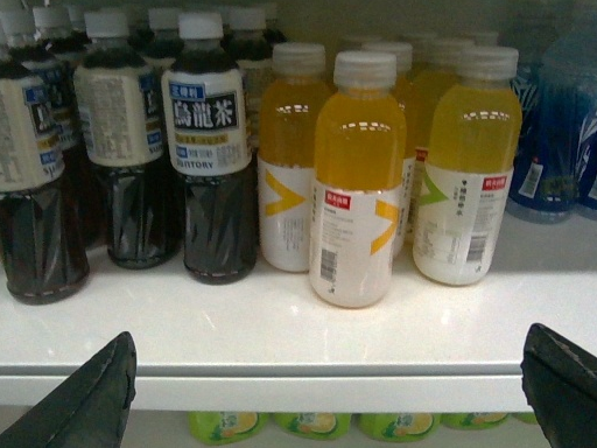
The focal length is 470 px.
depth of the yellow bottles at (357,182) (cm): 32
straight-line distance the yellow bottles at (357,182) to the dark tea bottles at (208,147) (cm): 11
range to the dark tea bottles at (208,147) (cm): 34
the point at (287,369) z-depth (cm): 32
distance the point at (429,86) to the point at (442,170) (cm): 6
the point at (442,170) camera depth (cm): 36
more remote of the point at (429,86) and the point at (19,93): point at (429,86)
